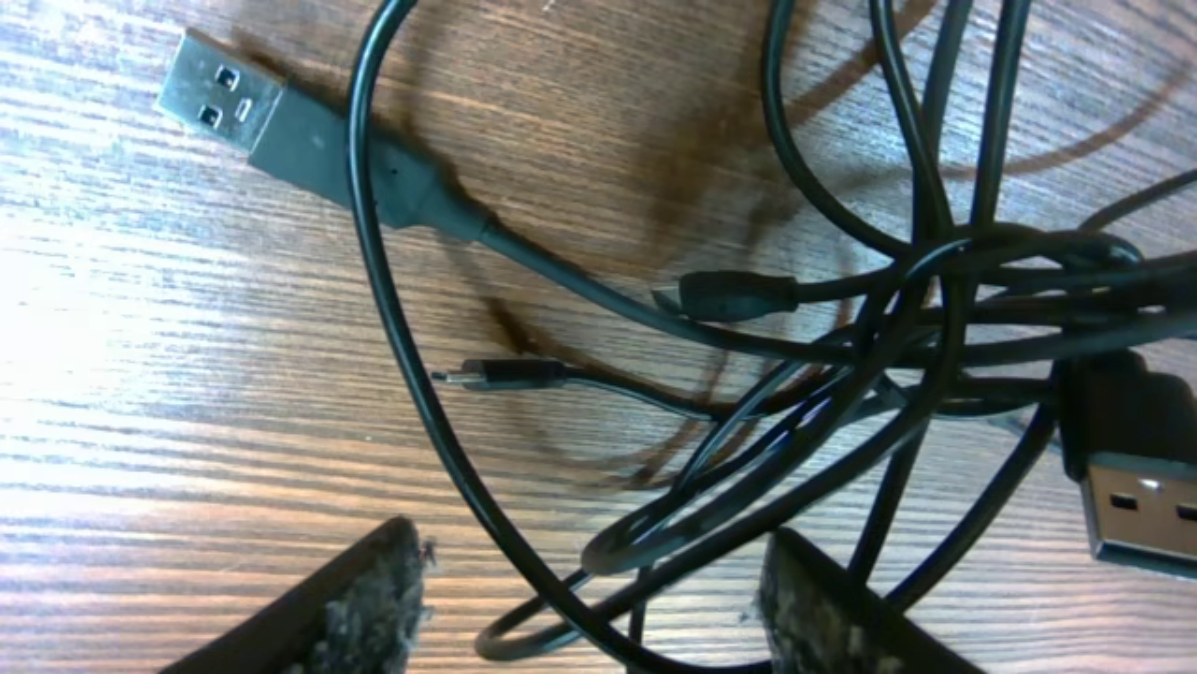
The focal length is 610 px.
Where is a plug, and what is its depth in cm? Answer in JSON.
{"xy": [713, 296], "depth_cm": 12.8}
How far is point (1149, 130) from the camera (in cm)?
13.5
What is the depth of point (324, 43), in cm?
9.2
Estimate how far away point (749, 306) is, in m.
0.130
